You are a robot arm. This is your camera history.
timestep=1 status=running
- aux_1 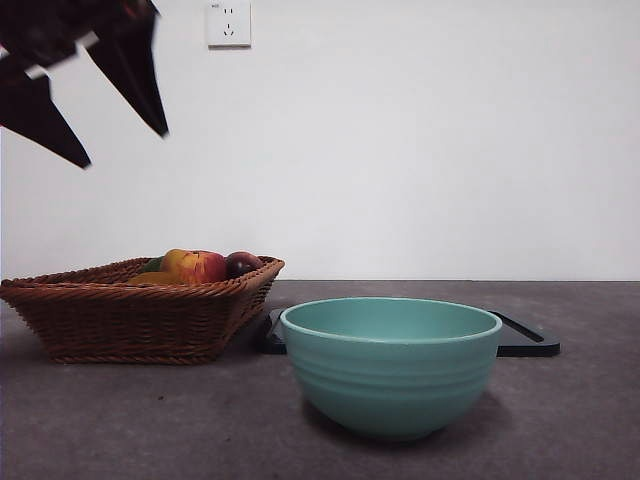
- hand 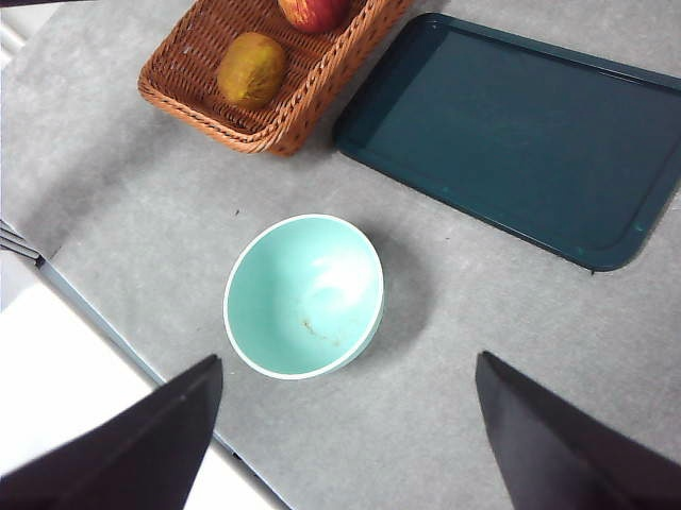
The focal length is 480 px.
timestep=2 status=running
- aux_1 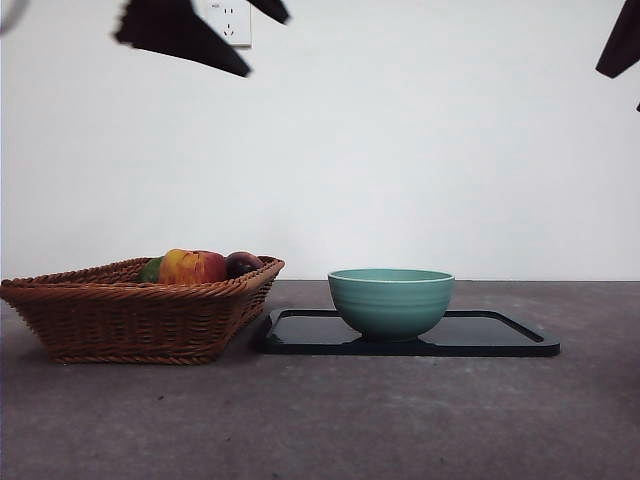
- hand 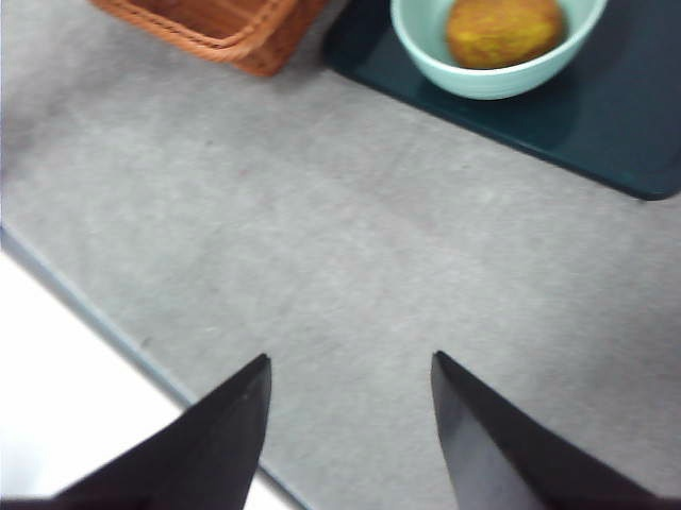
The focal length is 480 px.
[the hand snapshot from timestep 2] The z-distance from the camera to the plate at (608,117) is 29.7 centimetres.
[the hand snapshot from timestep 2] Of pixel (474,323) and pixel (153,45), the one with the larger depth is pixel (153,45).
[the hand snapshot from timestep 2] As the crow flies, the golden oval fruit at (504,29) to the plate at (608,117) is 8.4 centimetres.
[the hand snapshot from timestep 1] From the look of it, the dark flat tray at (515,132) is 38.6 centimetres from the camera.
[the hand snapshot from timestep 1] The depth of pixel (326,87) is 42.3 centimetres.
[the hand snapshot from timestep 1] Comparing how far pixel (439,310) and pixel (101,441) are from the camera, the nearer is pixel (101,441).
